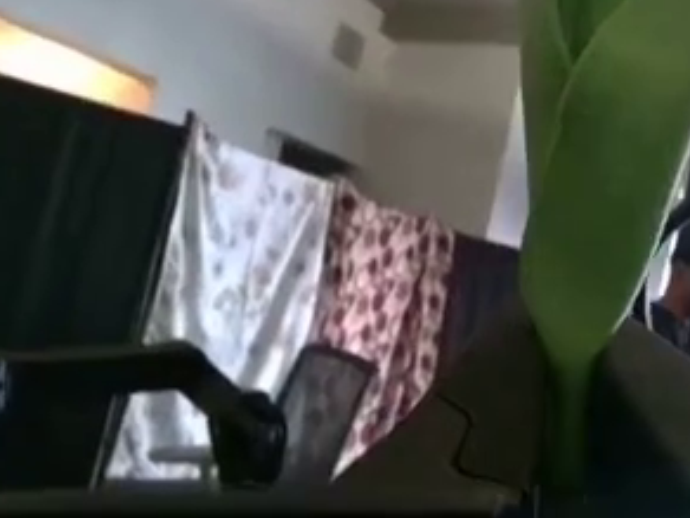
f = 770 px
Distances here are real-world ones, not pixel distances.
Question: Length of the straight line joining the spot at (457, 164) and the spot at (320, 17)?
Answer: 3.9 ft

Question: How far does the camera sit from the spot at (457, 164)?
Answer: 15.0 ft

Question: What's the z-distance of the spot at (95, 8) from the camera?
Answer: 11.5 ft

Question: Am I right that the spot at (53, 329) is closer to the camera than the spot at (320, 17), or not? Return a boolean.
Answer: true

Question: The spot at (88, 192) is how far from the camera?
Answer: 8.4 ft

